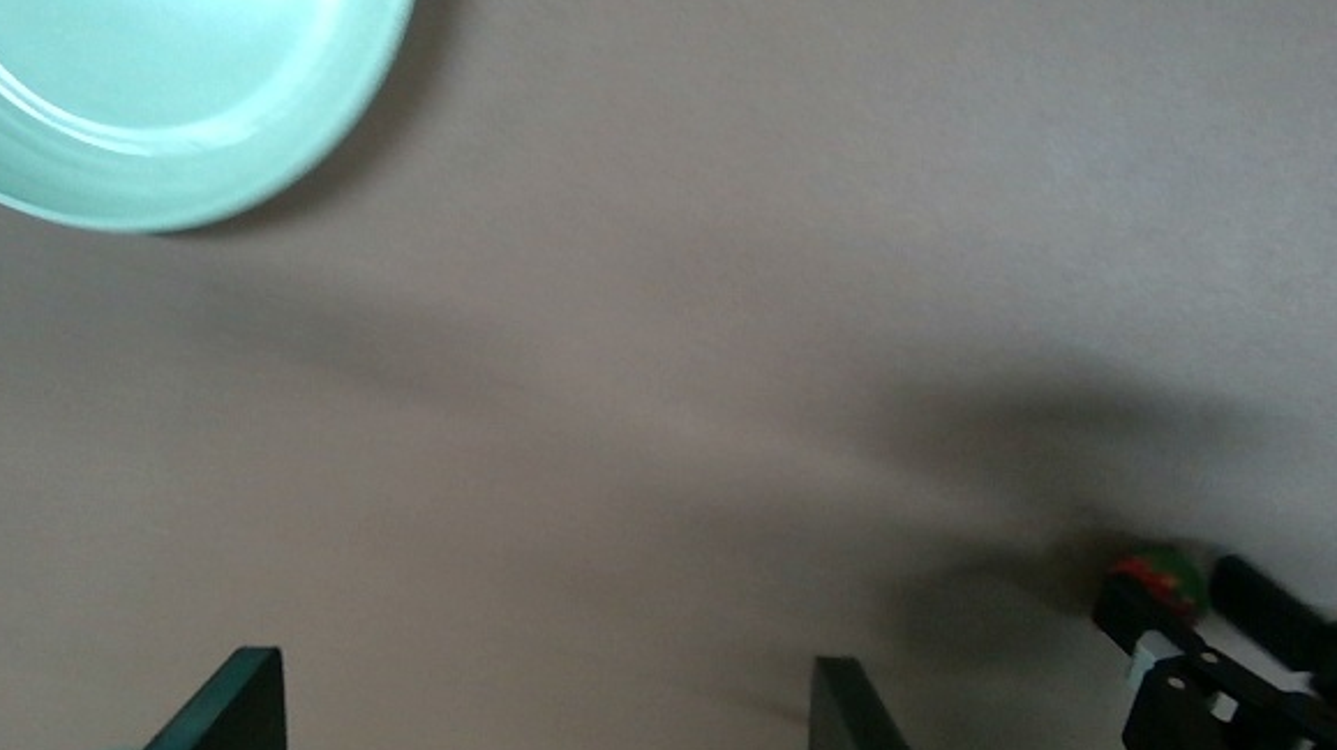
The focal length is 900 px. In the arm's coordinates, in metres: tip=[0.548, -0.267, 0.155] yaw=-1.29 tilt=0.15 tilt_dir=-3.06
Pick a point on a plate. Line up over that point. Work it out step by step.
Plate: pixel (137, 15)
Going straight down, the gripper lands at: (589, 438)
Error right in the image ≈ -0.140 m
Error up in the image ≈ 0.145 m
Image right, in the arm's axes = (cos(yaw), sin(yaw)) = (cos(-1.29), sin(-1.29)) = (0.277, -0.961)
Image up, in the arm's axes = (-sin(yaw), cos(yaw)) = (0.961, 0.277)
Move = error right * image right + error up * image up = -0.140 * (0.277, -0.961) + 0.145 * (0.961, 0.277) = (0.101, 0.175) m
New position = tip + move = (0.548, -0.267) + (0.101, 0.175) = (0.649, -0.092) m
Length of the move = sqrt(0.101^2 + 0.175^2) = 0.202 m
Already lined up (within 0.02 m)? 0.202 >= 0.02, so no
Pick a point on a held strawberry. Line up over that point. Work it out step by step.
Held strawberry: pixel (1158, 575)
Going straight down, the gripper lands at: (589, 438)
Error right in the image ≈ 0.195 m
Error up in the image ≈ -0.045 m
Image right, in the arm's axes = (cos(yaw), sin(yaw)) = (cos(-1.29), sin(-1.29)) = (0.277, -0.961)
Image up, in the arm's axes = (-sin(yaw), cos(yaw)) = (0.961, 0.277)
Move = error right * image right + error up * image up = 0.195 * (0.277, -0.961) + (-0.045) * (0.961, 0.277) = (0.011, -0.200) m
New position = tip + move = (0.548, -0.267) + (0.011, -0.200) = (0.559, -0.467) m
Length of the move = sqrt(0.011^2 + (-0.200)^2) = 0.200 m
Already lined up (within 0.02 m)? 0.200 >= 0.02, so no
